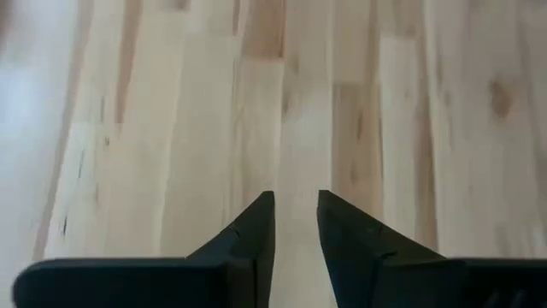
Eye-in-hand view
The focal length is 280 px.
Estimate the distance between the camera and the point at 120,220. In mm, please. 220 millimetres
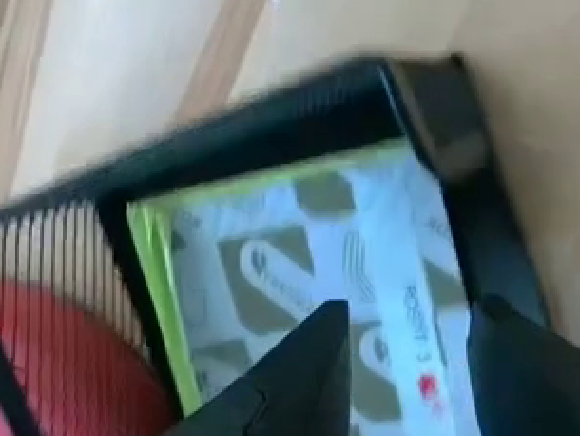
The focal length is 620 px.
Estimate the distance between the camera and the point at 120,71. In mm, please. 171 millimetres
